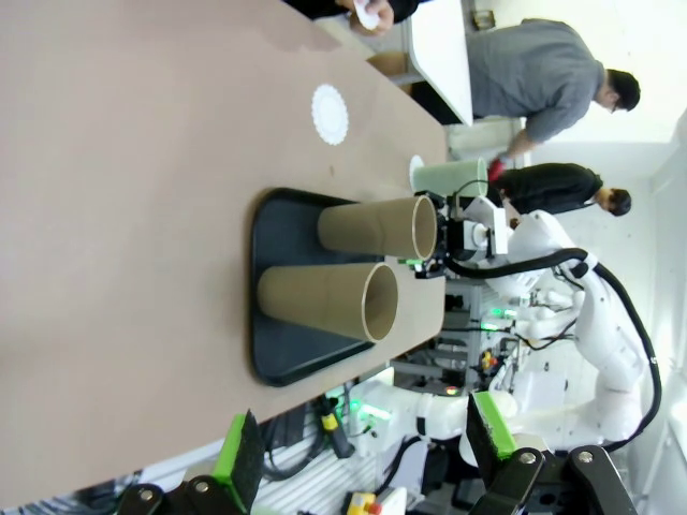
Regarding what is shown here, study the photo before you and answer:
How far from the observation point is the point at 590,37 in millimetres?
2641

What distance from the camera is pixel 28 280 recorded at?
0.24 meters

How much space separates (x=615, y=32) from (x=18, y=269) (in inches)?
162.74

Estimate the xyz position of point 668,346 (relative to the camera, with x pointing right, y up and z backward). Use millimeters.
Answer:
(3210, -816, -2844)

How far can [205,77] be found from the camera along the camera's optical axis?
0.39m

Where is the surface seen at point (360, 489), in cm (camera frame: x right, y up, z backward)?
(4.6, -67.1, -102.6)

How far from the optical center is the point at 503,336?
90.81 inches

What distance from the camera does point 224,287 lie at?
0.43 meters

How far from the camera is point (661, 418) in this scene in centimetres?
269.2

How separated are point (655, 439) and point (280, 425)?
411.6 cm

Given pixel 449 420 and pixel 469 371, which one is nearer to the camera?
pixel 449 420

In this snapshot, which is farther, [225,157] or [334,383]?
[334,383]

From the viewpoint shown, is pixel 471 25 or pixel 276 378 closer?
pixel 276 378

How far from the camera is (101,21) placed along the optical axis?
0.27 meters

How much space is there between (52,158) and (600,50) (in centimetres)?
397.3

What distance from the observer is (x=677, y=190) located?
8.758 ft

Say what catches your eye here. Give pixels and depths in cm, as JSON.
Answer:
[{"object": "mint green cup", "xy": [451, 177], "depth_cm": 81.5}]

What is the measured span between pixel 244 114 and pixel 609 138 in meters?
3.66
